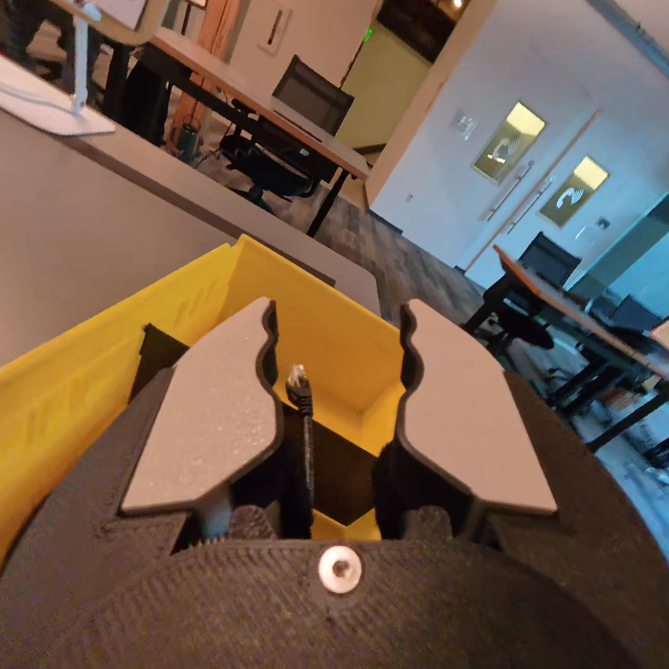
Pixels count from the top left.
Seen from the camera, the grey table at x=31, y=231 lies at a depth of 0.334 m.
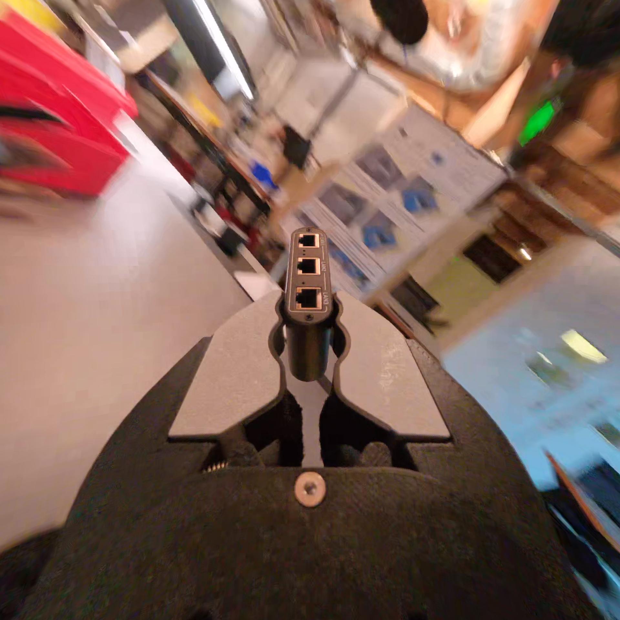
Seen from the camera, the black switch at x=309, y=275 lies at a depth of 0.132 m.
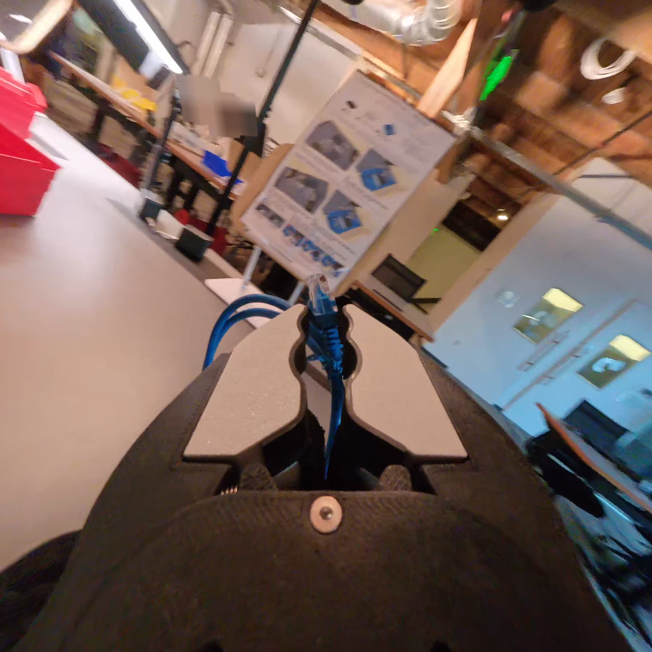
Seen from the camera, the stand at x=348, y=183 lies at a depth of 0.614 m.
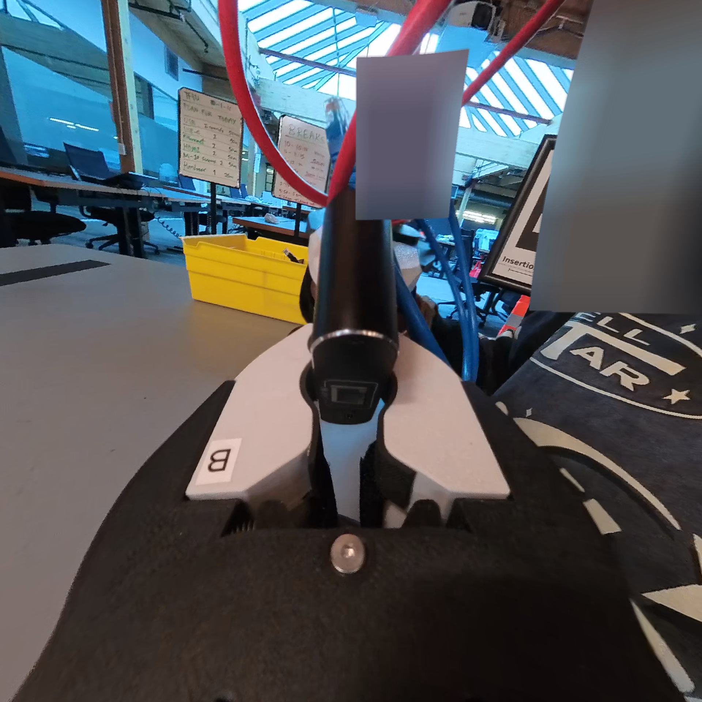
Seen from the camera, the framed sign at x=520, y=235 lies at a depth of 0.639 m.
